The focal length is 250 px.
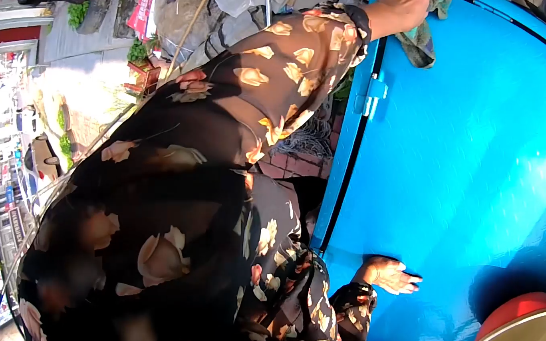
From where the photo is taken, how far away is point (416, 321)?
1.917ft

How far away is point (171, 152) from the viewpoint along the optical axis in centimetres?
11.9

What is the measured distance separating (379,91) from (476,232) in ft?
1.298

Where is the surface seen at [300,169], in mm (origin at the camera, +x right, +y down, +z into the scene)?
(146, -8, 1321)

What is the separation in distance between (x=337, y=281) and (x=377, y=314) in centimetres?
19.6

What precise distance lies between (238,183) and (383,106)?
41.1cm

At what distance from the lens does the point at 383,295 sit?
612mm

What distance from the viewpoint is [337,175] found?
22.70 inches

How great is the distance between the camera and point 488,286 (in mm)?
416

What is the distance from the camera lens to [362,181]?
53.0 cm

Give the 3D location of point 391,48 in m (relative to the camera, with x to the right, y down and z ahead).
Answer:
(0.222, -0.237, 0.390)

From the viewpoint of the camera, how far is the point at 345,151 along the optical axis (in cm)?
54.3

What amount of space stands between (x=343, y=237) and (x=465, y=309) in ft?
1.548

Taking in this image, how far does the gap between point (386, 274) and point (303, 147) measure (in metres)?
0.787

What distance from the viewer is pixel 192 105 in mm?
151

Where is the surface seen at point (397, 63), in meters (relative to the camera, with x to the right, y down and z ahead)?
(0.233, -0.208, 0.395)

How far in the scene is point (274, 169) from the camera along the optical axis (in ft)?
4.743

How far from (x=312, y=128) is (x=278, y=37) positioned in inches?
37.67
